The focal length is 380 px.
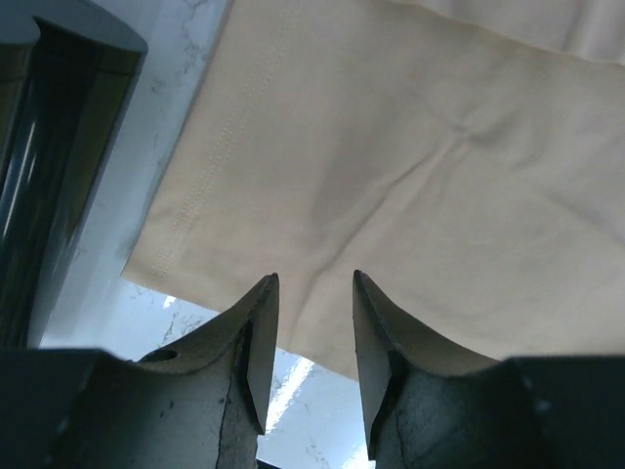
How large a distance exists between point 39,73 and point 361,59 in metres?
0.114

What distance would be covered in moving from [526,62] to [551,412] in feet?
0.547

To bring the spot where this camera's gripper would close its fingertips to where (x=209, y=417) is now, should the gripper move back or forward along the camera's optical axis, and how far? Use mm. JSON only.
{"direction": "back", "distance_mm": 89}

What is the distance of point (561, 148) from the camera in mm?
170

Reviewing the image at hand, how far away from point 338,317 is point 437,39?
0.470 ft

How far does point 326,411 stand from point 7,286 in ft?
0.607

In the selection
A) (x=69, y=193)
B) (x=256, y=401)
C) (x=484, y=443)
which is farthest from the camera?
(x=69, y=193)

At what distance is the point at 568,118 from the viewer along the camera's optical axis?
6.48 inches

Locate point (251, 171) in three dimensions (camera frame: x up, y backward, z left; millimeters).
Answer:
(30, -181, 32)

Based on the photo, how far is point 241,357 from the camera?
0.272 feet

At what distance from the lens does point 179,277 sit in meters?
0.207

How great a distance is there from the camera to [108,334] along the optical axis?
0.227 meters

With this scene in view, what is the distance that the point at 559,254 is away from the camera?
0.192 meters

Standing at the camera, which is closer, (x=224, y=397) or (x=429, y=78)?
(x=224, y=397)

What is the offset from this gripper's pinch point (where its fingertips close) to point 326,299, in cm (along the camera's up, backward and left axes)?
(-1.6, -6.0, -0.6)

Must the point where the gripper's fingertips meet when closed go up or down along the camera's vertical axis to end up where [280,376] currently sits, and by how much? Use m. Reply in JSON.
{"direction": "down", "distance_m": 0.068}

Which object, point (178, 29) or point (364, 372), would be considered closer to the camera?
point (364, 372)

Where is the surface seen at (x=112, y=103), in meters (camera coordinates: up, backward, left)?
(0.048, -0.136, 0.074)

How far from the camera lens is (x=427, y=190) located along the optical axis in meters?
0.182

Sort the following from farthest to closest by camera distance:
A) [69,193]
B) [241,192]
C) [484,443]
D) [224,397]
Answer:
[241,192], [69,193], [224,397], [484,443]

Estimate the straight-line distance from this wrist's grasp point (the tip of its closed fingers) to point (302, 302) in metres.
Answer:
0.064

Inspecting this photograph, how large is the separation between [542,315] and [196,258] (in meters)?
0.189

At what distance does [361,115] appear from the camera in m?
0.169

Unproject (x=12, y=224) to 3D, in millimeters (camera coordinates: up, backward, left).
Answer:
(4, -140, 113)

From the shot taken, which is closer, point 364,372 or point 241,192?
point 364,372

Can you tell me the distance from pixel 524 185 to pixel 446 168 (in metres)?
0.038

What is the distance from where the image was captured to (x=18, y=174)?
128mm
